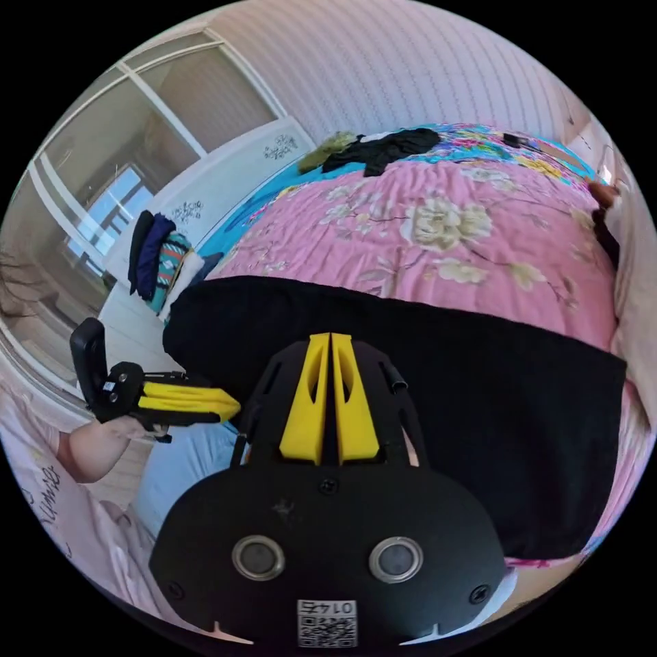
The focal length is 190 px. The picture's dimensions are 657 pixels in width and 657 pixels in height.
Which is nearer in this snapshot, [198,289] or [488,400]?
[488,400]

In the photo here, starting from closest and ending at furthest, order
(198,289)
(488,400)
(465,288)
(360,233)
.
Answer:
(488,400)
(465,288)
(360,233)
(198,289)

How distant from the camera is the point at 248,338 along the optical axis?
0.38 meters

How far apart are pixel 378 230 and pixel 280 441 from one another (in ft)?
1.55

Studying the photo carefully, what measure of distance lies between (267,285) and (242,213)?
121.8 cm

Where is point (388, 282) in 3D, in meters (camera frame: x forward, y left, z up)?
(0.312, -0.103, 0.089)

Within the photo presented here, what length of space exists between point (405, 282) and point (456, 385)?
181 millimetres

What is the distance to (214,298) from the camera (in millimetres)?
507

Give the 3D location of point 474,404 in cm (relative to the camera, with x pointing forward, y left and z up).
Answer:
(16.6, -16.1, -7.8)

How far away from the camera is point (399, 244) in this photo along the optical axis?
0.36 meters

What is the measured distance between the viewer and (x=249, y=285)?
463mm

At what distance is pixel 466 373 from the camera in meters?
0.18

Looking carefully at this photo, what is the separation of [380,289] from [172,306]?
0.80m

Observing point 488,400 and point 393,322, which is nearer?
point 488,400

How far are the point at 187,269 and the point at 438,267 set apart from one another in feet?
3.33

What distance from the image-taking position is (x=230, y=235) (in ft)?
3.40

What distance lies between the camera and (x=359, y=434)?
63 millimetres

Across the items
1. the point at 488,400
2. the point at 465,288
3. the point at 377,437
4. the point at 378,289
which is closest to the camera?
the point at 377,437

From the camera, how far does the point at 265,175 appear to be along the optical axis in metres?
1.34

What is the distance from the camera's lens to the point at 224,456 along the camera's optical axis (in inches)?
15.33

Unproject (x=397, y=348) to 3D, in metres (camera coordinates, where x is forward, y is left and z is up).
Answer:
(0.240, -0.090, -0.019)
